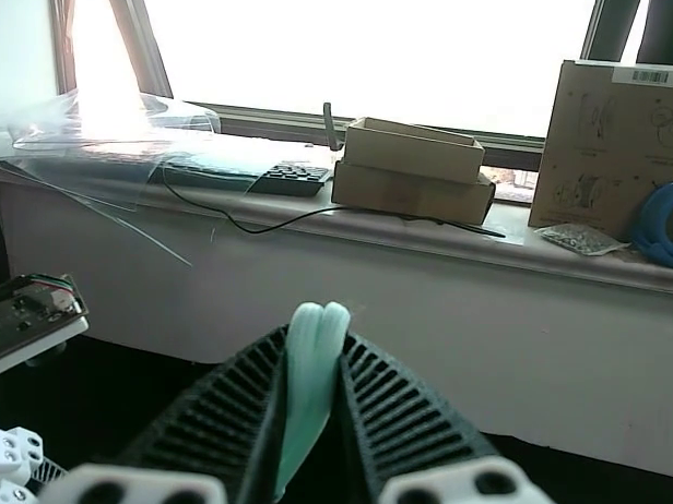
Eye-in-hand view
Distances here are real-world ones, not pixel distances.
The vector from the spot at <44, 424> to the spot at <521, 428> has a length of sixty-one centimetres.
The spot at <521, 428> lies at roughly sixty-two centimetres from the camera.
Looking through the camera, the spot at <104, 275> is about seventy-six centimetres away.
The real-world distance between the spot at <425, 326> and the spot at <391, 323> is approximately four centimetres.
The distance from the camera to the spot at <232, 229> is sixty-four centimetres.
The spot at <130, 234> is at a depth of seventy centimetres.
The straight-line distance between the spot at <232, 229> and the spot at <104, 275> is twenty-six centimetres.
